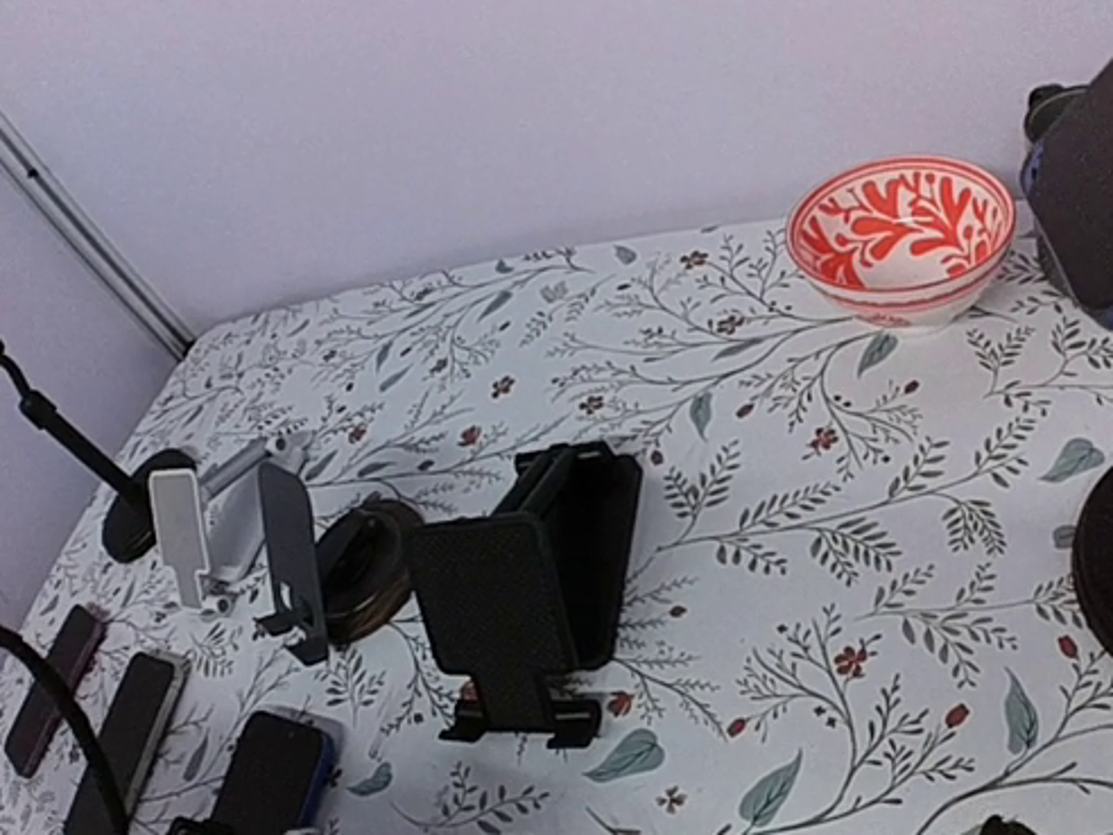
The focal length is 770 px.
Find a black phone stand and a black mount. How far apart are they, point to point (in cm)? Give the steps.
Black phone stand: pixel (523, 584), depth ≈ 29.4 cm
Black mount: pixel (342, 587), depth ≈ 40.4 cm
Offset across the image ≈ 12.1 cm
Depth offset = 40.4 - 29.4 = 11.0 cm
Distance = sqrt(offset across the image^2 + depth offset^2) = sqrt(12.1^2 + 11.0^2) = 16.4 cm
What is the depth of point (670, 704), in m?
0.306
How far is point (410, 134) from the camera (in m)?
0.512
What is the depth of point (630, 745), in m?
0.300
